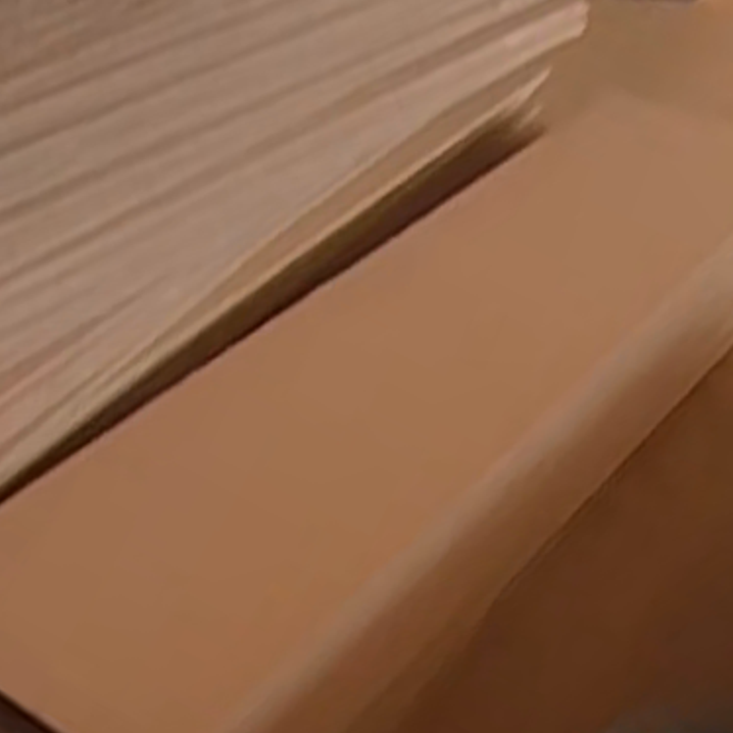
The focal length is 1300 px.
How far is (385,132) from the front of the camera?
1.300 meters

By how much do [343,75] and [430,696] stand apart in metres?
0.582

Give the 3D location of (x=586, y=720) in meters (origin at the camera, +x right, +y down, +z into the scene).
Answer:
(0.158, 0.253, 0.913)

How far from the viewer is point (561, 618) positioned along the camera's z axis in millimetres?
984

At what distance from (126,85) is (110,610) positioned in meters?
0.395

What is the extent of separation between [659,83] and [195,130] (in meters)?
0.856

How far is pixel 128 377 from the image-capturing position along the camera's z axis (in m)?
1.079

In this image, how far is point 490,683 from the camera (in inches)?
36.51

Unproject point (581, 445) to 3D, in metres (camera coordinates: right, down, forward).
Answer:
(0.186, 0.069, 1.112)

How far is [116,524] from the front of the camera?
3.032 ft

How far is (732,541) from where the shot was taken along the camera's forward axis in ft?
3.517

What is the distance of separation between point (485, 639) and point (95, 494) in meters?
0.301

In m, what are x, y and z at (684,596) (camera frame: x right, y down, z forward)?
(0.254, 0.183, 1.013)

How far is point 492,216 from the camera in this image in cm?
130.5

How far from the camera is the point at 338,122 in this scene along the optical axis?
4.078 ft

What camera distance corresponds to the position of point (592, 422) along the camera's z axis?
1.119 metres
